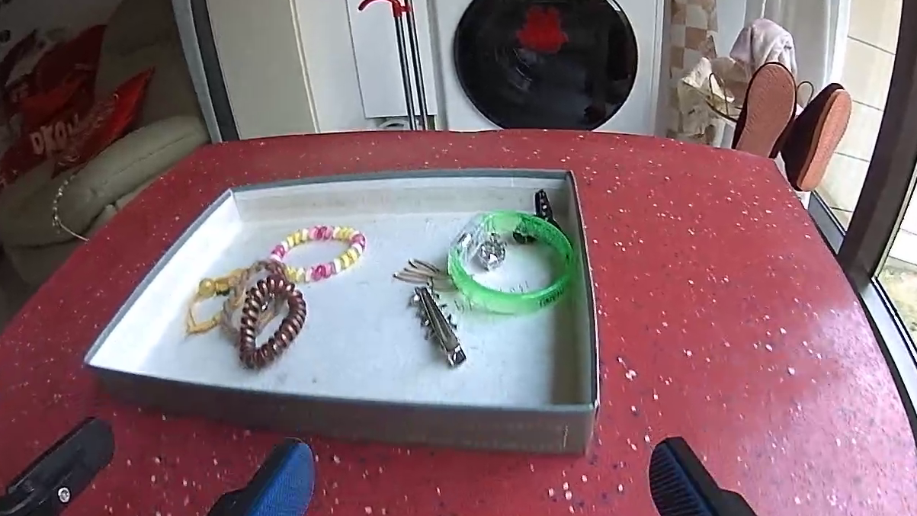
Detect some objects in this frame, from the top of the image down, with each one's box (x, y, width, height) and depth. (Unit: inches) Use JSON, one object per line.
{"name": "red slipper", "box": [733, 62, 63, 96], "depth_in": 26.8}
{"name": "red slipper", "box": [781, 84, 70, 107], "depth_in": 27.5}
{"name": "shallow white tray", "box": [85, 170, 513, 282], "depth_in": 9.5}
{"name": "green bracelet", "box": [448, 211, 128, 103], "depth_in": 10.1}
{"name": "pink yellow bead bracelet", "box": [269, 225, 98, 59], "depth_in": 12.6}
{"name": "brown coiled hair tie", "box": [238, 272, 68, 98], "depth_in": 10.7}
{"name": "metal hair clip", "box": [412, 286, 54, 81], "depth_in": 9.7}

